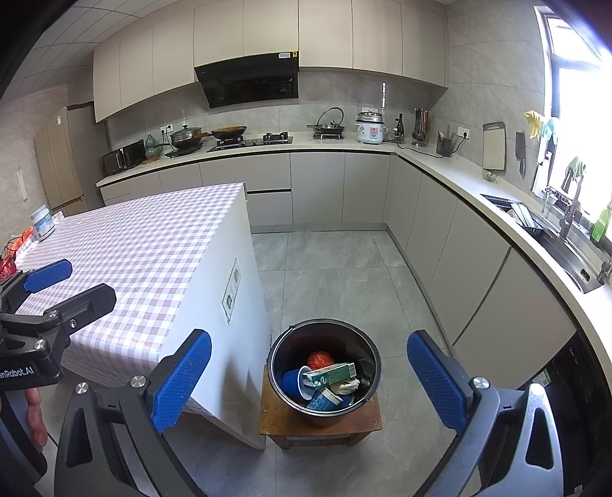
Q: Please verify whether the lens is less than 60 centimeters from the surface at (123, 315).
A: yes
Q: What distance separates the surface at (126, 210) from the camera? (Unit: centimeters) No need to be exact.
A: 66 centimeters.
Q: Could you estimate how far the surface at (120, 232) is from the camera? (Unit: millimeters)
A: Depth: 527 millimeters.
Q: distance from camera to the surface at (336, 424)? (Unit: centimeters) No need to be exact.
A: The depth is 53 centimeters.
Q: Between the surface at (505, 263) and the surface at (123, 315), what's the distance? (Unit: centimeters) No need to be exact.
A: 113 centimeters or so.
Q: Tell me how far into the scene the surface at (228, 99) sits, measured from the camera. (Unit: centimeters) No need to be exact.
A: I'd say 169 centimeters.
